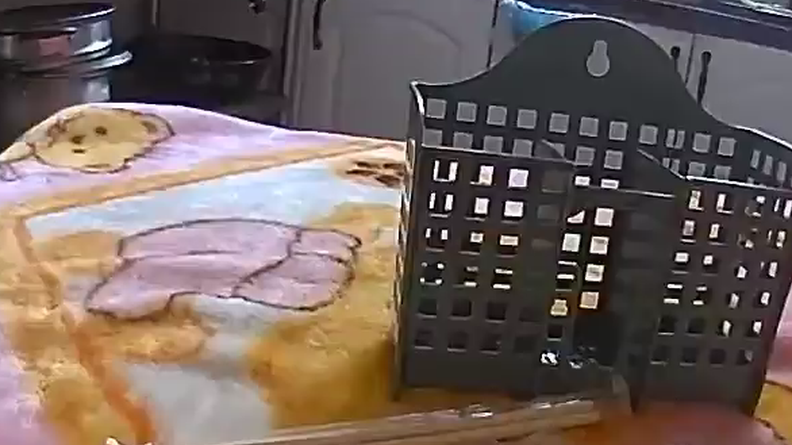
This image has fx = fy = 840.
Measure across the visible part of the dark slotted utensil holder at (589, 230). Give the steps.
Physical span ≈ 17.1 cm
Opposite edges: (597, 388), (622, 22)
Span in pixels = √((622 - 597)² + (388 - 22)²) = 367 px
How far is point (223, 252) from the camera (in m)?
0.47
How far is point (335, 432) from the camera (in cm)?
30.0
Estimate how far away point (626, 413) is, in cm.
35.9
